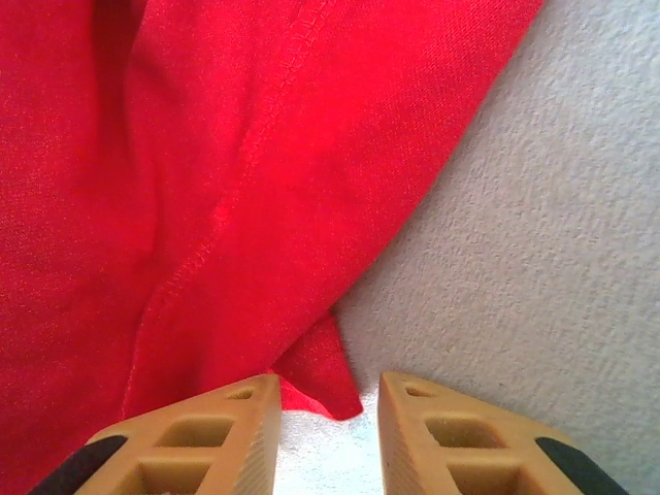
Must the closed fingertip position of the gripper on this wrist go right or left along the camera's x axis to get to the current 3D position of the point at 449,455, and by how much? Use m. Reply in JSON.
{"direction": "right", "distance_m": 0.017}

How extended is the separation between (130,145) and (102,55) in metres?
0.024

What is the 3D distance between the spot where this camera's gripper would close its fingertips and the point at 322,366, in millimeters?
7

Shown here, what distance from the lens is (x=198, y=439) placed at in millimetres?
74

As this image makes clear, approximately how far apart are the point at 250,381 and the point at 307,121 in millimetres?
55

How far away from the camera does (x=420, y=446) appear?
0.203 ft

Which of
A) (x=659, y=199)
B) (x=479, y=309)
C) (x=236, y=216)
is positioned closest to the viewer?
(x=659, y=199)

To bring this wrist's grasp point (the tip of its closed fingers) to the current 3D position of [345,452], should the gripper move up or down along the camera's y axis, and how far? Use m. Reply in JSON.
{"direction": "down", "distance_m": 0.021}

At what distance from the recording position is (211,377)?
0.111m

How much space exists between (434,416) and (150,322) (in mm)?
87

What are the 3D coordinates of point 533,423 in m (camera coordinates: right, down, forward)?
(0.035, 0.030, 0.068)

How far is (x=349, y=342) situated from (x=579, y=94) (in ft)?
0.232

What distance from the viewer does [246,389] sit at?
0.083m

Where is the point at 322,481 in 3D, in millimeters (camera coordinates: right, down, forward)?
(-2, 68, 117)

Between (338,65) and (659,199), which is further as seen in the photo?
(338,65)

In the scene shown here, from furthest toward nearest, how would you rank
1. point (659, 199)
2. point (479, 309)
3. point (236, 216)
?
point (236, 216) → point (479, 309) → point (659, 199)

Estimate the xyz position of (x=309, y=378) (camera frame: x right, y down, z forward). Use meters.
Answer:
(-0.004, 0.033, 0.100)

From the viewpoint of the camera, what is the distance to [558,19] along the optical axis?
61 millimetres

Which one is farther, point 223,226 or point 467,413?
point 223,226

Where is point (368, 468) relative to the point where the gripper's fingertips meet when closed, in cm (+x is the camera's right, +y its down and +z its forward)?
(1.0, 2.3, 0.9)

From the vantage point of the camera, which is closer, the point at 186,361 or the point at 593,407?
the point at 593,407

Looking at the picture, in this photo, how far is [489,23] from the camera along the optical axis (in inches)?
2.46

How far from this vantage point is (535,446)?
0.061 metres

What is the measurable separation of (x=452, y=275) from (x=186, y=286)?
73 millimetres

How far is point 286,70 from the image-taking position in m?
0.083

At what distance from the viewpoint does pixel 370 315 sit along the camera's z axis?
0.312 ft
